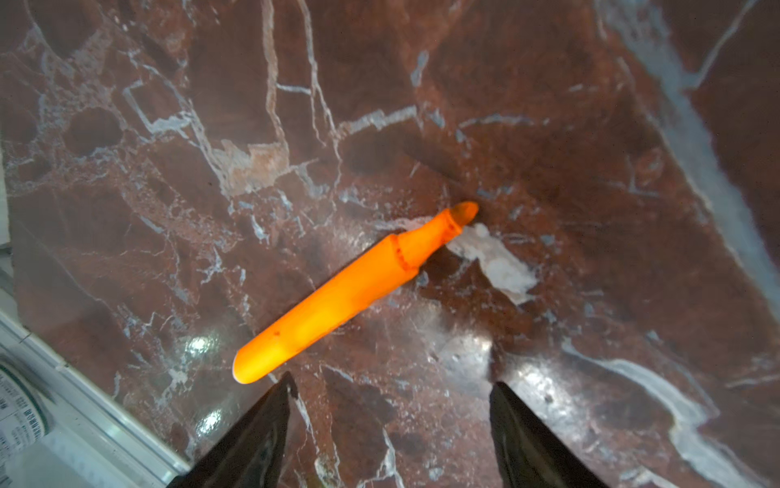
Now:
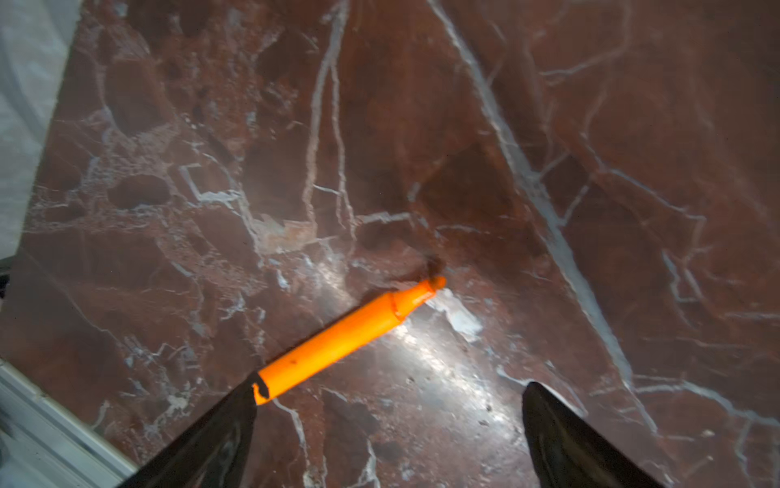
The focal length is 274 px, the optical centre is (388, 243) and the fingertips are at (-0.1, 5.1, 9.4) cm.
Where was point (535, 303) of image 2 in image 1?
[631, 238]
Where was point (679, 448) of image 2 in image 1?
out of view
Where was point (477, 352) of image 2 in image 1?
[529, 319]
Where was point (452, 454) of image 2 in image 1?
[494, 454]
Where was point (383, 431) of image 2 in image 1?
[401, 420]
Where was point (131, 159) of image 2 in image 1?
[74, 90]
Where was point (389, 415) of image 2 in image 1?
[408, 401]
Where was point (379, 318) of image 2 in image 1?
[380, 273]
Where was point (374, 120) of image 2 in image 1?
out of view
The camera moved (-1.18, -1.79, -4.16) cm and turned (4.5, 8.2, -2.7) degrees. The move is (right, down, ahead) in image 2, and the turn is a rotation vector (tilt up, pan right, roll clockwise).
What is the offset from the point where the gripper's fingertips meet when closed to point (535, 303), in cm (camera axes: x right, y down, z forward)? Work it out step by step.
Same point in image 1: (631, 238)
Lens distortion: small, but non-square pixels can throw off triangulation
Depth by eye ≈ 12.5 cm
Right of the camera = (x - centre x) * depth / focal length = (535 - 388) * 12.5 / 274 = 6.7 cm
Down from the camera = (y - centre y) * depth / focal length = (303 - 243) * 12.5 / 274 = 2.7 cm
Offset = (right, down, depth) - fingertips = (6.7, 2.7, 12.5) - (-0.1, 5.1, 9.4) = (6.8, -2.4, 3.1) cm
Is that point where the fingertips would close? no
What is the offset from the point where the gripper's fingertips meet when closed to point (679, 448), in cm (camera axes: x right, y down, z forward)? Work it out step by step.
Same point in image 1: out of view, so can't triangulate
Depth by eye ≈ 13.0 cm
Right of the camera ≈ 13.9 cm
Down from the camera ≈ 9.1 cm
Offset = (right, down, depth) - fingertips = (13.9, 9.1, 13.0) - (-0.1, 5.1, 9.4) = (14.0, 4.0, 3.6) cm
Is that point where the fingertips would close? no
